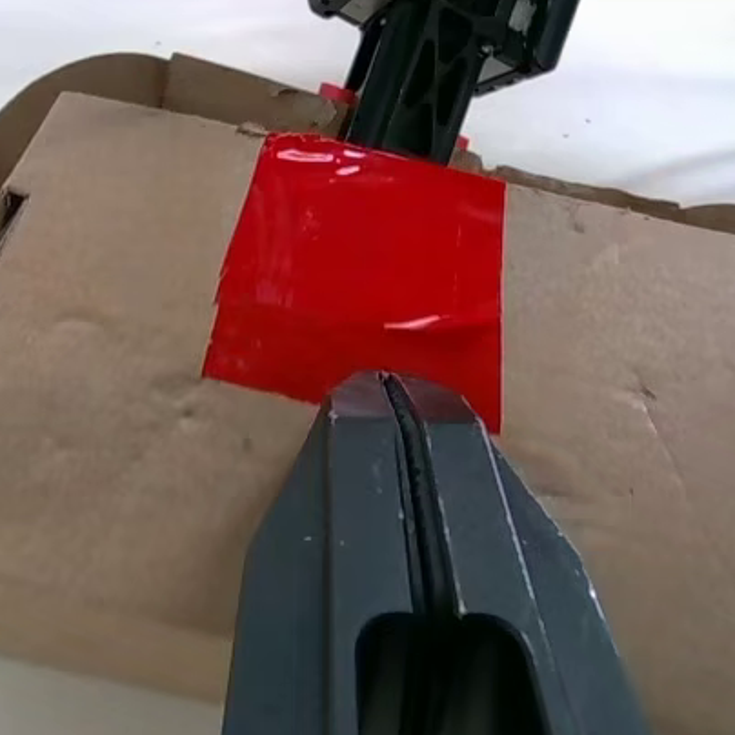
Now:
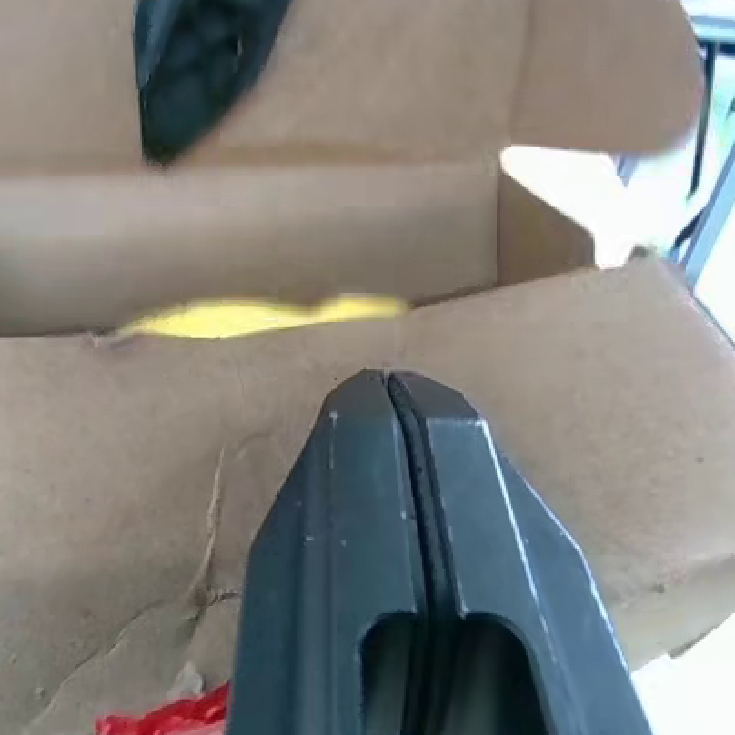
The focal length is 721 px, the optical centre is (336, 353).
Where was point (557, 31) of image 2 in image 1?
out of view
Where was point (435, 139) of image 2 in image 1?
out of view
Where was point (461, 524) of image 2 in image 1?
on the gripper
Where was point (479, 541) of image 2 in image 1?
on the gripper
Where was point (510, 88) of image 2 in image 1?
out of view
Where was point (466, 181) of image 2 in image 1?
out of view
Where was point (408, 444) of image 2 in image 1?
on the gripper
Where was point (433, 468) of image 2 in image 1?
on the gripper
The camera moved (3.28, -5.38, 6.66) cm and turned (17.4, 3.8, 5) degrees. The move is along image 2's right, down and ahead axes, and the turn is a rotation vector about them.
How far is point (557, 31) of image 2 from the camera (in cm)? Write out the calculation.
In image 1: out of view, so can't triangulate
Depth ≈ 18.4 cm
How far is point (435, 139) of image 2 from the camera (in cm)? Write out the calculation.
In image 1: out of view, so can't triangulate
Depth ≈ 19.9 cm
